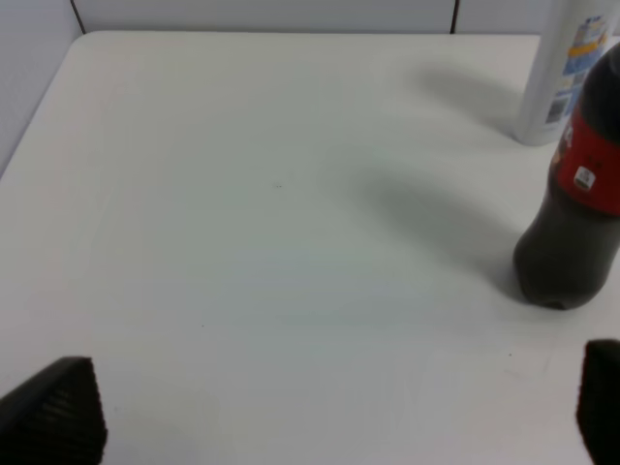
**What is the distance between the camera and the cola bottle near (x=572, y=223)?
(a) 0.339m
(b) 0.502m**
a

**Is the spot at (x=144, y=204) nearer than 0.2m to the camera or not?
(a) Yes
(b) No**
b

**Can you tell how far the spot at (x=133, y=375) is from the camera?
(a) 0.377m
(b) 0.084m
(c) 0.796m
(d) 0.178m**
a

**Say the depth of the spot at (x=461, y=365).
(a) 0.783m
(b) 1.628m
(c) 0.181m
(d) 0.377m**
d

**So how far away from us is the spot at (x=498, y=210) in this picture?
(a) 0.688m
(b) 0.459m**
b

